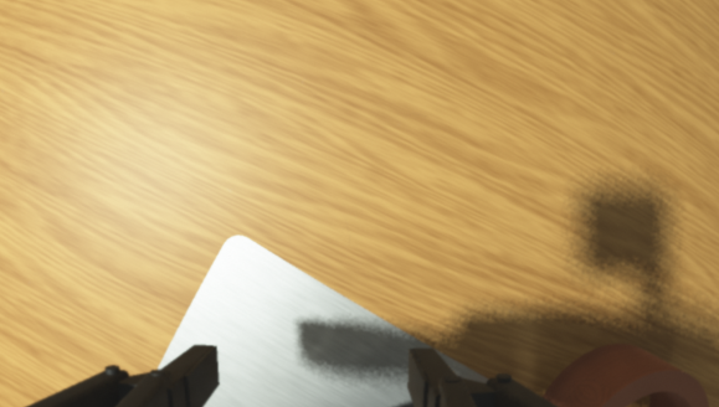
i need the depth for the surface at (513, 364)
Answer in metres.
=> Roughly 0.239 metres.
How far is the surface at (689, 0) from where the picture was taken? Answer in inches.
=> Roughly 9.5 inches.
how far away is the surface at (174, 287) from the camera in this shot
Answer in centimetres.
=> Roughly 22.9 centimetres.
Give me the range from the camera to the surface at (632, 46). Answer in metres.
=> Roughly 0.239 metres.
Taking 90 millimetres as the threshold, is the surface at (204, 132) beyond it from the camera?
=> Yep.
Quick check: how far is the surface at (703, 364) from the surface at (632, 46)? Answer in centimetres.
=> Roughly 21.1 centimetres.
